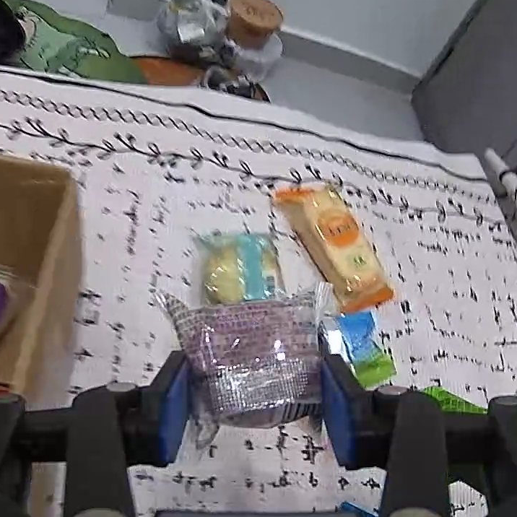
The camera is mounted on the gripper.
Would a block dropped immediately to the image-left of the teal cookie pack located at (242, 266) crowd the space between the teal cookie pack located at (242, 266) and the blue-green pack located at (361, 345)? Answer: No
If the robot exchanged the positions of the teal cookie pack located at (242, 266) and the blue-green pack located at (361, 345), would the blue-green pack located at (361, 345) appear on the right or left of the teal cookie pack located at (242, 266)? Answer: Left
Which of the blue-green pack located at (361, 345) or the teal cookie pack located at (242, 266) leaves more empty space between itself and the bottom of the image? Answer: The teal cookie pack
